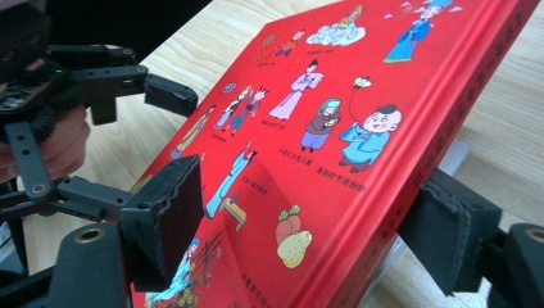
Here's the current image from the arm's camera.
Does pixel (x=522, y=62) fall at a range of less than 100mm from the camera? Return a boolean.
false
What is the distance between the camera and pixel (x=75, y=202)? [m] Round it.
0.14m
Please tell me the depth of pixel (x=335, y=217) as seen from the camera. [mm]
68mm
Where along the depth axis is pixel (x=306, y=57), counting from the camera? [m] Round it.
0.14m
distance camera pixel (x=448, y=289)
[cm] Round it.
7cm
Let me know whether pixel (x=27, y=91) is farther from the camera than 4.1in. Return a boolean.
true
